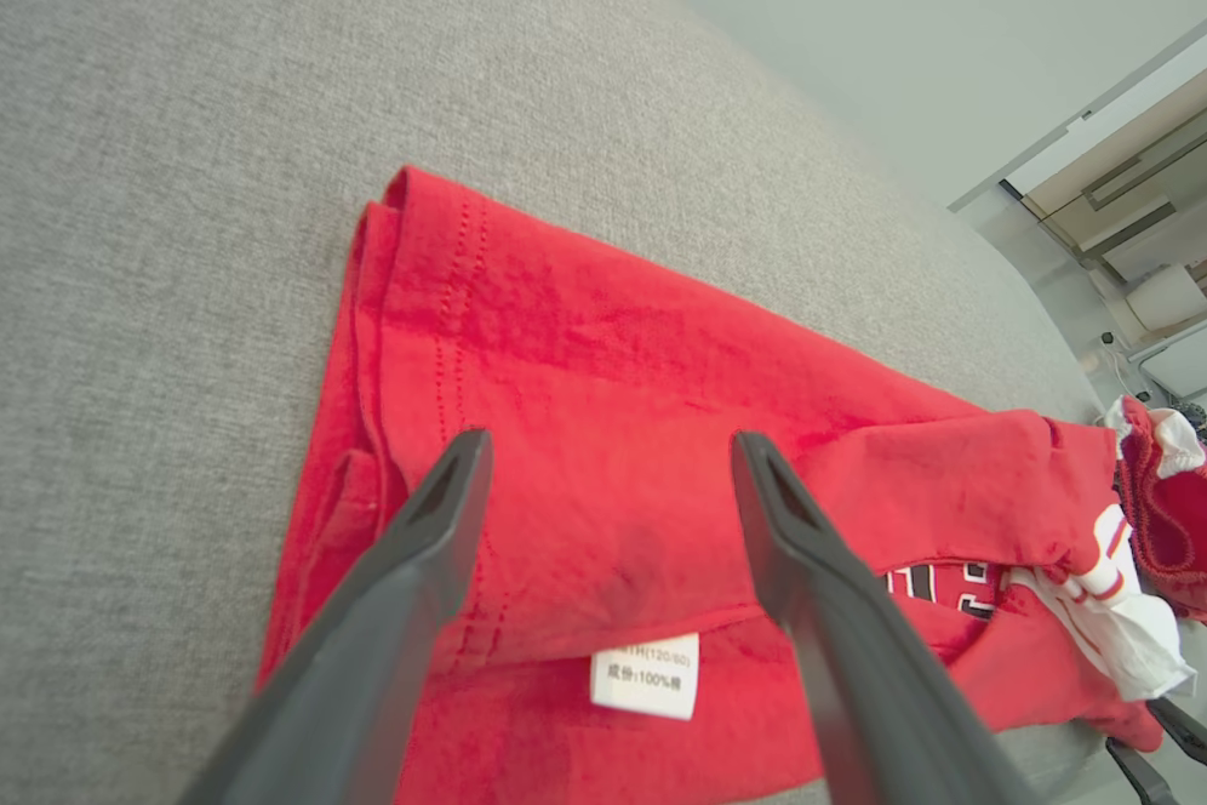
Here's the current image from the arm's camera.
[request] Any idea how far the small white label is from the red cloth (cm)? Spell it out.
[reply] Four centimetres
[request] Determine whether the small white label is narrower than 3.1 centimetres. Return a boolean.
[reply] True
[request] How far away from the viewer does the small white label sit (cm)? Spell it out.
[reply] Twelve centimetres
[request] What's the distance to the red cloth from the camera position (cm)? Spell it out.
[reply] Thirteen centimetres
